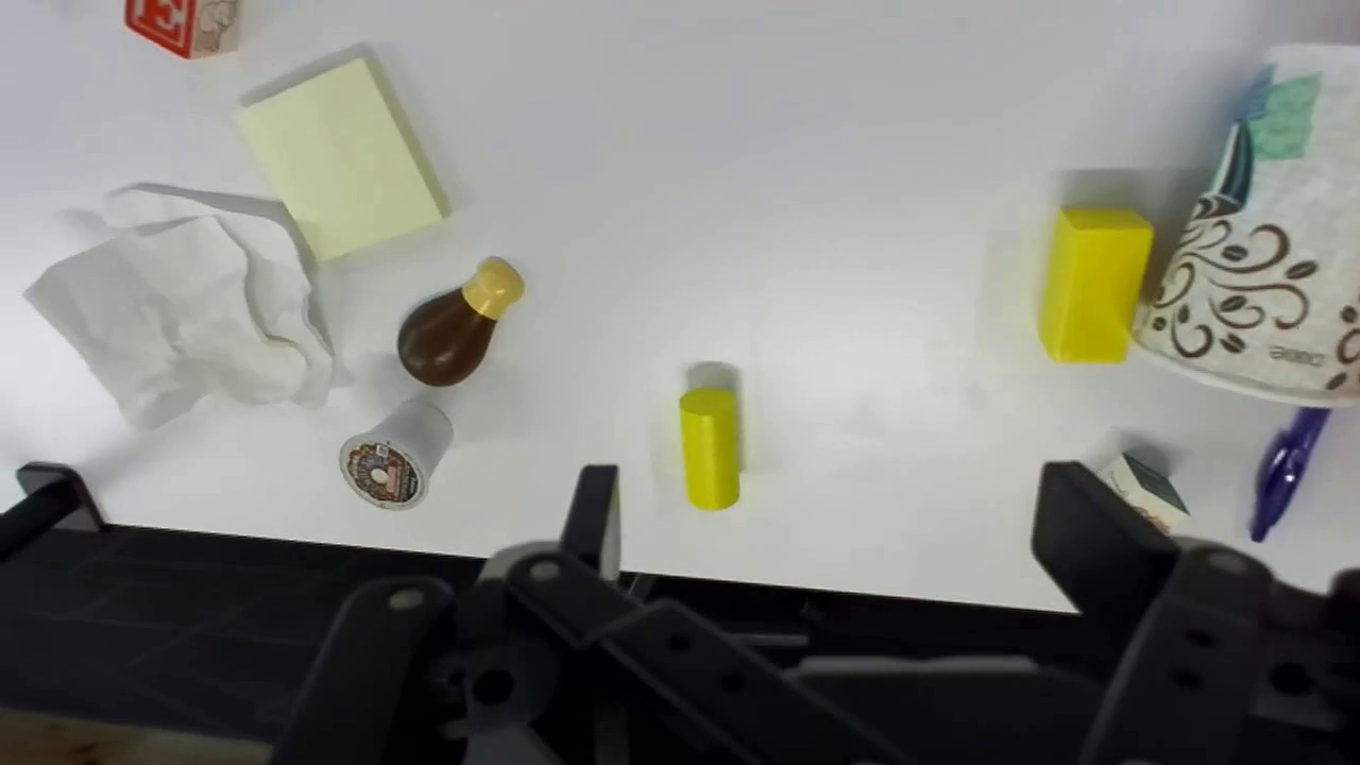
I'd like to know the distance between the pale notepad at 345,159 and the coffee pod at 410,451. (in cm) About 14.5 centimetres.
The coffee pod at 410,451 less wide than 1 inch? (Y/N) N
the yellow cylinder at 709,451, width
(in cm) Close to 2.8 centimetres.
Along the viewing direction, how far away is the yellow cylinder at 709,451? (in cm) 39.0 centimetres.
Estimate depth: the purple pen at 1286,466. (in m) The purple pen at 1286,466 sits about 0.371 metres away.
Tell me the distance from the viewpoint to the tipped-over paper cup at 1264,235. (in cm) It's about 26.7 centimetres away.
